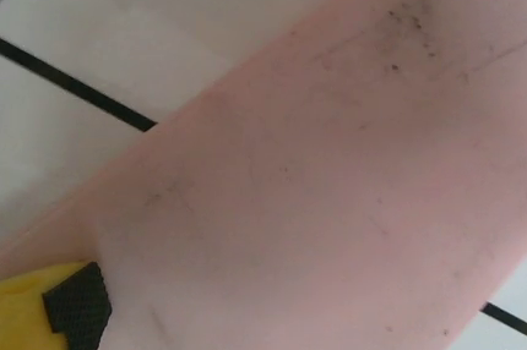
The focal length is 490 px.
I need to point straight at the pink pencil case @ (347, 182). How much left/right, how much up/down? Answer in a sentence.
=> In the plane normal to the approach direction, the tool must move to align with the pink pencil case @ (347, 182) by 0.005 metres to the right and 0.006 metres up.
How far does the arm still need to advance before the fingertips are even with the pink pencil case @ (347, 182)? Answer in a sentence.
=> Counting only the direction the gripper points, the pink pencil case @ (347, 182) is ahead of the jaw tips by 0.027 metres.
